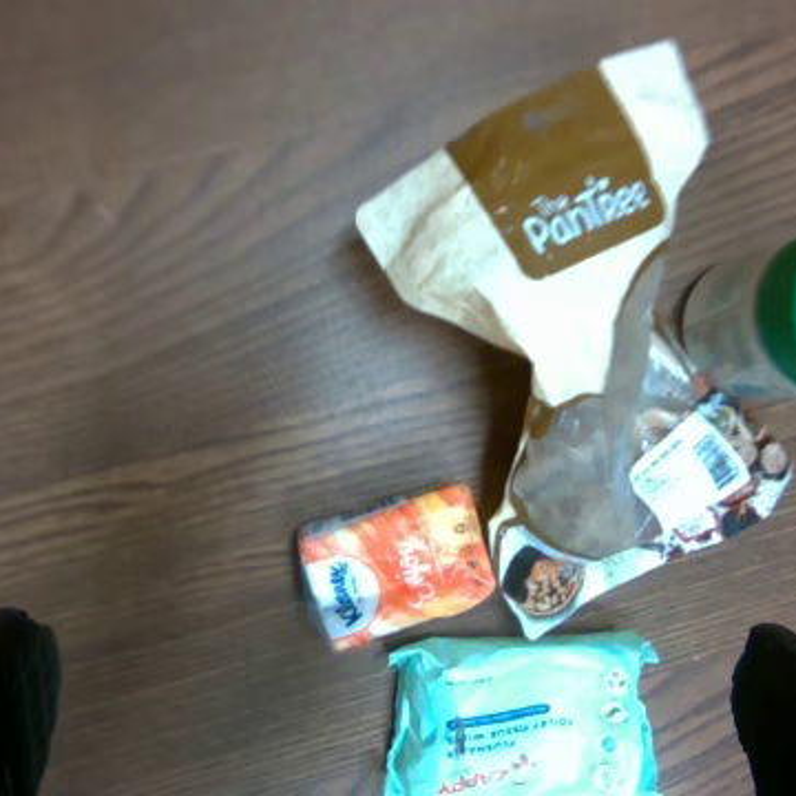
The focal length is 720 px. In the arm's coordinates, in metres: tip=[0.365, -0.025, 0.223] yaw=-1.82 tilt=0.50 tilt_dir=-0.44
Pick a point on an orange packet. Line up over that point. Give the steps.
Orange packet: at (392, 567)
Going straight down, the gripper lands at: (335, 491)
Gap right in the image ≈ 0.024 m
Gap up in the image ≈ -0.029 m
Image right, in the arm's axes = (cos(yaw), sin(yaw)) = (cos(-1.82), sin(-1.82)) = (-0.247, -0.969)
Image up, in the arm's axes = (-sin(yaw), cos(yaw)) = (0.969, -0.247)
Move = gap right × image right + gap up × image up = 0.024 × (-0.247, -0.969) + (-0.029) × (0.969, -0.247) = (-0.034, -0.016) m
New position = tip + move = (0.365, -0.025) + (-0.034, -0.016) = (0.331, -0.041) m
Length of the move = √((-0.034)² + (-0.016)²) = 0.038 m
Already lined up (within 0.02 m)? 0.038 ≥ 0.02, so no
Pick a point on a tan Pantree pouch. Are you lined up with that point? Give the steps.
Tan Pantree pouch: at (551, 211)
Going straight down, the gripper lands at: (335, 491)
Gap right in the image ≈ 0.076 m
Gap up in the image ≈ 0.108 m
Image right, in the arm's axes = (cos(yaw), sin(yaw)) = (cos(-1.82), sin(-1.82)) = (-0.247, -0.969)
Image up, in the arm's axes = (-sin(yaw), cos(yaw)) = (0.969, -0.247)
Move = gap right × image right + gap up × image up = 0.076 × (-0.247, -0.969) + 0.108 × (0.969, -0.247) = (0.086, -0.100) m
New position = tip + move = (0.365, -0.025) + (0.086, -0.100) = (0.451, -0.125) m
Length of the move = √(0.086² + (-0.100)²) = 0.132 m
Lined up (within 0.02 m)? 0.132 ≥ 0.02, so no
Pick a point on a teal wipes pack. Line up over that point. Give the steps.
Teal wipes pack: at (522, 719)
Going straight down, the gripper lands at: (335, 491)
Gap right in the image ≈ 0.081 m
Gap up in the image ≈ -0.097 m
Image right, in the arm's axes = (cos(yaw), sin(yaw)) = (cos(-1.82), sin(-1.82)) = (-0.247, -0.969)
Image up, in the arm's axes = (-sin(yaw), cos(yaw)) = (0.969, -0.247)
Move = gap right × image right + gap up × image up = 0.081 × (-0.247, -0.969) + (-0.097) × (0.969, -0.247) = (-0.114, -0.055) m
New position = tip + move = (0.365, -0.025) + (-0.114, -0.055) = (0.251, -0.080) m
Length of the move = √((-0.114)² + (-0.055)²) = 0.127 m
Already lined up (within 0.02 m)? 0.127 ≥ 0.02, so no
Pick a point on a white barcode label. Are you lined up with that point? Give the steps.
White barcode label: at (695, 461)
Going straight down, the gripper lands at: (335, 491)
Gap right in the image ≈ 0.157 m
Gap up in the image ≈ 0.015 m
Image right, in the arm's axes = (cos(yaw), sin(yaw)) = (cos(-1.82), sin(-1.82)) = (-0.247, -0.969)
Image up, in the arm's axes = (-sin(yaw), cos(yaw)) = (0.969, -0.247)
Move = gap right × image right + gap up × image up = 0.157 × (-0.247, -0.969) + 0.015 × (0.969, -0.247) = (-0.024, -0.156) m
New position = tip + move = (0.365, -0.025) + (-0.024, -0.156) = (0.341, -0.181) m
Length of the move = √((-0.024)² + (-0.156)²) = 0.158 m
Lined up (within 0.02 m)? 0.158 ≥ 0.02, so no
